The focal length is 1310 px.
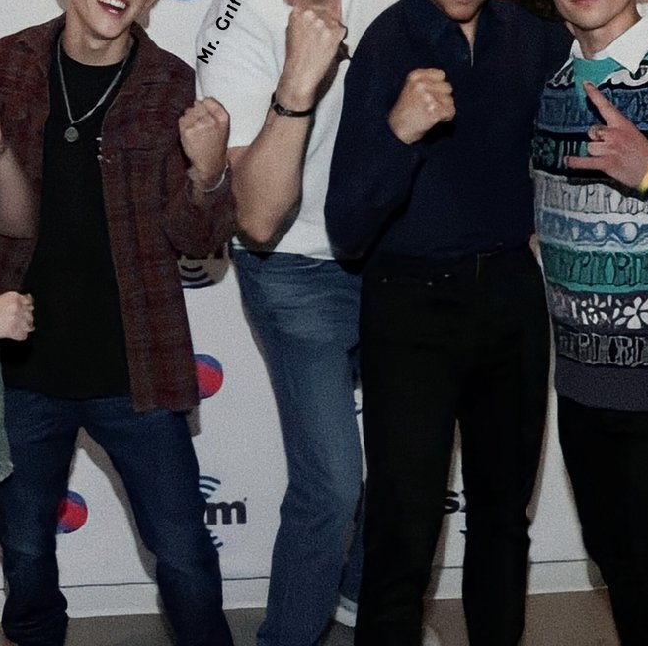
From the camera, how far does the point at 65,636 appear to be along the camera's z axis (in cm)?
310

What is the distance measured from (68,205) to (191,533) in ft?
2.24

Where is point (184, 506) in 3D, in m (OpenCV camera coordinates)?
(-0.28, 0.36, 2.58)

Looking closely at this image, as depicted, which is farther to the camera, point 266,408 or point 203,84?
point 266,408

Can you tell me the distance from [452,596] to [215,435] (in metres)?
0.79

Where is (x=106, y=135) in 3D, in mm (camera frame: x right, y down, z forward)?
(-410, -351, 2473)

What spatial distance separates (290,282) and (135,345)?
0.36 m

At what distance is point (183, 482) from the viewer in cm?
258

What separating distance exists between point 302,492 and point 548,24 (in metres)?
1.04

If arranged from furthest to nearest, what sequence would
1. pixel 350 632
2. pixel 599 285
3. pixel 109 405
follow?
1. pixel 350 632
2. pixel 109 405
3. pixel 599 285

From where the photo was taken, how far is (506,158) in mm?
2381

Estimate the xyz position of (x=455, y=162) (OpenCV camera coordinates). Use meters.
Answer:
(0.23, -0.29, 2.35)

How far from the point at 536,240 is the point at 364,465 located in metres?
0.97

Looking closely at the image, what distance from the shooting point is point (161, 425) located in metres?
2.55

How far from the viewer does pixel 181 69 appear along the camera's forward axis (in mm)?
2585

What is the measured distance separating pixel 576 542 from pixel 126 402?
154 centimetres

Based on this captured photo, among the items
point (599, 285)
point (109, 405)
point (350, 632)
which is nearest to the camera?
point (599, 285)

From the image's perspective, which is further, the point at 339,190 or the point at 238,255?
the point at 238,255

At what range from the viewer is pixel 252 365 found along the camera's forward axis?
11.1ft

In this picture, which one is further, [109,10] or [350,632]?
[350,632]

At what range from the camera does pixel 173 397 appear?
2522 mm

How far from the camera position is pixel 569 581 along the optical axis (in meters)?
3.58

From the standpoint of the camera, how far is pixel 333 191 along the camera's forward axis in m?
2.30
